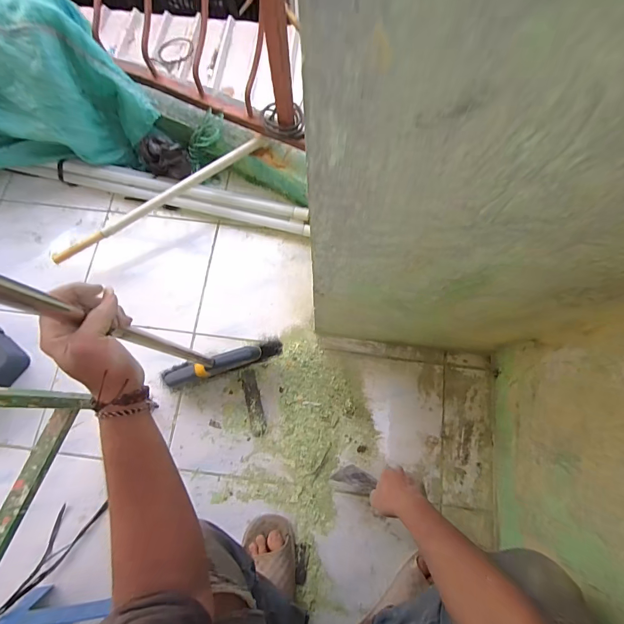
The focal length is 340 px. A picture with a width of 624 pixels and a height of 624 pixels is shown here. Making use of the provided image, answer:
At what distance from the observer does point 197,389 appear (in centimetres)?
79.8

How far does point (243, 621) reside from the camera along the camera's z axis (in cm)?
39.7

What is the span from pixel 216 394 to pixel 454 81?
2.488 feet

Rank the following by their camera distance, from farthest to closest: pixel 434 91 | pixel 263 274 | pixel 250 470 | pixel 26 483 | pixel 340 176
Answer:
1. pixel 263 274
2. pixel 250 470
3. pixel 26 483
4. pixel 340 176
5. pixel 434 91

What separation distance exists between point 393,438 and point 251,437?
32.2 centimetres

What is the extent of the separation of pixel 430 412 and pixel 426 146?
698 mm

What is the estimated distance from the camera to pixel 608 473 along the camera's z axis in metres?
0.480

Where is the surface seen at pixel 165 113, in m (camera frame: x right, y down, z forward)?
(-0.368, -0.501, 0.863)

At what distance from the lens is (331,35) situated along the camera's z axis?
0.151 metres

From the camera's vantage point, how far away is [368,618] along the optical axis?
69.0 cm

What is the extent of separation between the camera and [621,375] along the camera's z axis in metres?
0.468

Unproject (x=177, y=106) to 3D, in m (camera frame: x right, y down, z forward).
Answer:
(-0.344, -0.526, 0.878)

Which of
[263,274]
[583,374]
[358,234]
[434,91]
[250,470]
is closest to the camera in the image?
[434,91]

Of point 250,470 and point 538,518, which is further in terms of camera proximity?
point 250,470

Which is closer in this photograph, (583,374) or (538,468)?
(583,374)

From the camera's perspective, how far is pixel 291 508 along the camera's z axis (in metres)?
0.745

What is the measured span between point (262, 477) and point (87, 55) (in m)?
1.008

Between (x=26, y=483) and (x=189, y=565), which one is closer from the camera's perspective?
(x=189, y=565)

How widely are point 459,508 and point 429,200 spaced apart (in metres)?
0.740

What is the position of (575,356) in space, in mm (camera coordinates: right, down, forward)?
(425, 71, 554)

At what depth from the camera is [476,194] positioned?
0.248m

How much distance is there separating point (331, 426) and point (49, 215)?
94.0 cm

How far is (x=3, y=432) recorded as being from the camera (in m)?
0.812
